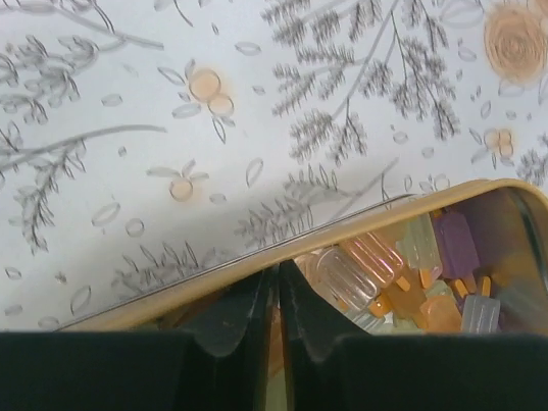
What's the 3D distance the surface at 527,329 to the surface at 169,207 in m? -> The surface at 527,329 and the surface at 169,207 sit about 0.147 metres from each other.
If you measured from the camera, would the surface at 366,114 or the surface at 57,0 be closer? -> When the surface at 366,114 and the surface at 57,0 are compared by distance to the camera, the closer is the surface at 57,0.
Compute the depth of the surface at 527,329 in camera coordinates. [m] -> The surface at 527,329 lies at roughly 0.152 metres from the camera.
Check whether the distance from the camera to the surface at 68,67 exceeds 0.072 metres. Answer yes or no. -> Yes
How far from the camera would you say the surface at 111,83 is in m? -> Measured from the camera, the surface at 111,83 is 0.152 metres away.
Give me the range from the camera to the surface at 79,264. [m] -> The distance from the camera to the surface at 79,264 is 0.144 metres.
